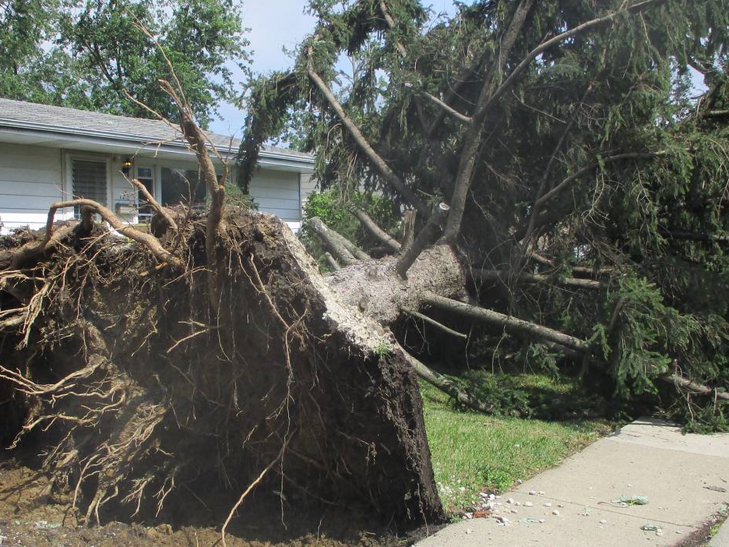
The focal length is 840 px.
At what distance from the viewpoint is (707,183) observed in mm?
7432

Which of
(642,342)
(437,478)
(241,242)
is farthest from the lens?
(642,342)

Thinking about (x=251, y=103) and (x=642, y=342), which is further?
(x=251, y=103)

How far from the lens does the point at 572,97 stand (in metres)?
8.36

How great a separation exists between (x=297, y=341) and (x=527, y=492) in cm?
203

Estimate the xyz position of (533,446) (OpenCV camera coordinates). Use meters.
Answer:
(1.33, 1.36, 6.70)

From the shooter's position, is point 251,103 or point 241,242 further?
point 251,103

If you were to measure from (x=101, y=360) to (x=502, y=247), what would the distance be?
5071mm

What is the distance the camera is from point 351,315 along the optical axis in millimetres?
4558

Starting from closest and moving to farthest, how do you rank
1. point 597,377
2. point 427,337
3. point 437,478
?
point 437,478 < point 597,377 < point 427,337

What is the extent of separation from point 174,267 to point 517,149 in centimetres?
520

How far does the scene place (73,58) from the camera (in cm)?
3094

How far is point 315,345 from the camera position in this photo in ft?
14.7

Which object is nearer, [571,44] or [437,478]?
[437,478]

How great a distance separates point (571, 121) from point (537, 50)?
2.51 feet

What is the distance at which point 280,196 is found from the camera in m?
18.1

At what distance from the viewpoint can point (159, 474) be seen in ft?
16.0

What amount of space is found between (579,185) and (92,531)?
5.38 metres

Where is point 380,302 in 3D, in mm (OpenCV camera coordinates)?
(146, 273, 7876)

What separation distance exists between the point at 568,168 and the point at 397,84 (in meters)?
2.23

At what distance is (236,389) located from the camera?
4686mm

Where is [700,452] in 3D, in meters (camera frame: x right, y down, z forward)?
(2.62, 1.40, 6.69)

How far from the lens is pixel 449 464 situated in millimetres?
5928
